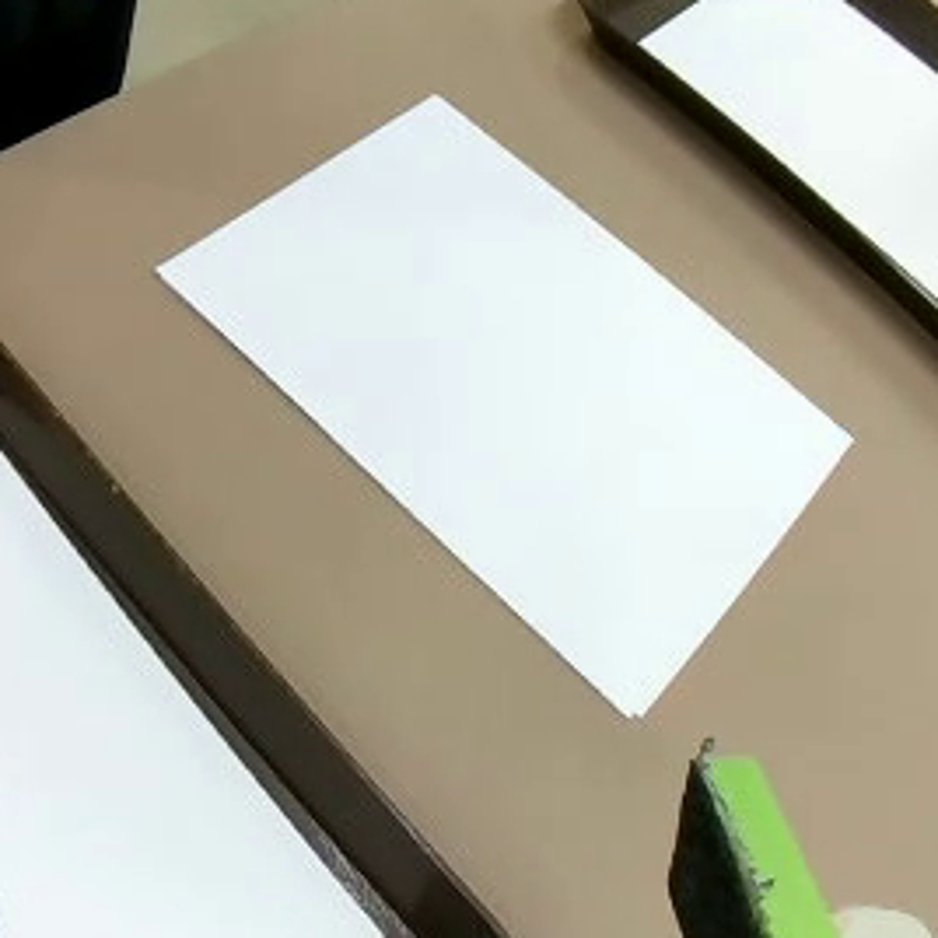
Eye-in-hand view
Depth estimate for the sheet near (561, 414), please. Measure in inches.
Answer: Close to 23.2 inches.
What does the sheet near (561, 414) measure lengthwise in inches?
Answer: Around 11.6 inches, longest side.
